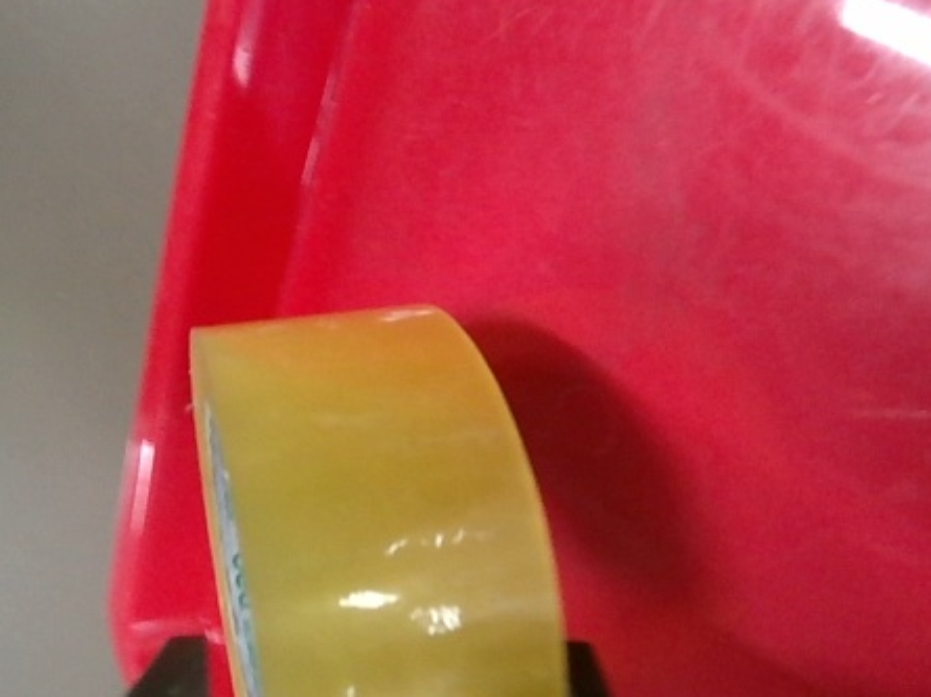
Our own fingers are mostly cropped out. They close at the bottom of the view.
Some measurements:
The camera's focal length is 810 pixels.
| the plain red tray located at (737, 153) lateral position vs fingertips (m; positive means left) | -0.07 |
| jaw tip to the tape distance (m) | 0.05 |
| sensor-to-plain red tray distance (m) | 0.15 |
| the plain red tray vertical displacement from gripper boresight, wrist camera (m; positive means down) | -0.10 |
